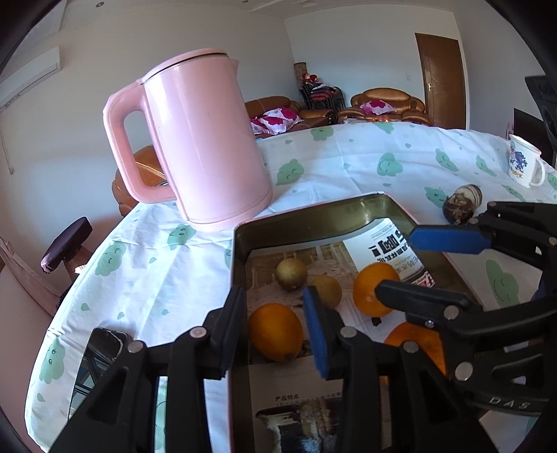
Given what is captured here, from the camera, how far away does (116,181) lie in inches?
52.19

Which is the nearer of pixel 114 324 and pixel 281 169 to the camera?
pixel 114 324

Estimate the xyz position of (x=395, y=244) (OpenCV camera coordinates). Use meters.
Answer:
(0.114, 0.005, 0.174)

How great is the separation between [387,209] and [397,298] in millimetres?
116

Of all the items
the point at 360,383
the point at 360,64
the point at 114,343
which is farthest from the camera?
the point at 360,64

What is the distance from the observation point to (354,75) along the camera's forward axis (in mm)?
2956

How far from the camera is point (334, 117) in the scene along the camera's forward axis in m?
3.045

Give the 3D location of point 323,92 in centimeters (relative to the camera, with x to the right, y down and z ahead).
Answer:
(92.6, -263.2, 310.0)

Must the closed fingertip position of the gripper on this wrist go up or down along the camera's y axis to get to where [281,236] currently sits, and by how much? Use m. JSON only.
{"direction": "up", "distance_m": 0.037}

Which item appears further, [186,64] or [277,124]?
[277,124]

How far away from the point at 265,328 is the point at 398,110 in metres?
3.767

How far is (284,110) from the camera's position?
2672 millimetres

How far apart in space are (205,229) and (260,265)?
0.385 ft

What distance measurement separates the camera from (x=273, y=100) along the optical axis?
111.55 inches

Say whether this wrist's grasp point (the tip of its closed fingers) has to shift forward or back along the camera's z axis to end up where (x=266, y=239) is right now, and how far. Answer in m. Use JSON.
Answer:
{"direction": "forward", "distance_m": 0.074}

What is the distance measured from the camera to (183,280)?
0.212 m

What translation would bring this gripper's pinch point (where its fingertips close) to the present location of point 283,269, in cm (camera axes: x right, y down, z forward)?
(0.9, -1.0, 3.6)

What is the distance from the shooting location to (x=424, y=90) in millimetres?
2390

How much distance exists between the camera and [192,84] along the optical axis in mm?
175

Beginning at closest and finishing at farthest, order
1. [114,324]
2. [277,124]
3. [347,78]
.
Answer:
1. [114,324]
2. [277,124]
3. [347,78]

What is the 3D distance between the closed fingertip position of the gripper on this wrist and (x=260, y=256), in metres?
0.079

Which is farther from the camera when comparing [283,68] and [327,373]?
[283,68]

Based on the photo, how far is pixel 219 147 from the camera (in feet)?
0.748

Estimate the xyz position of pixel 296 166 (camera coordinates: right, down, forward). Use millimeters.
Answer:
(41, -124, 352)

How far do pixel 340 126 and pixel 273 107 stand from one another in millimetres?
2981

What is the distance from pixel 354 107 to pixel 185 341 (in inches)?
150.14

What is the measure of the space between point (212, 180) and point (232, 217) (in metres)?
0.055
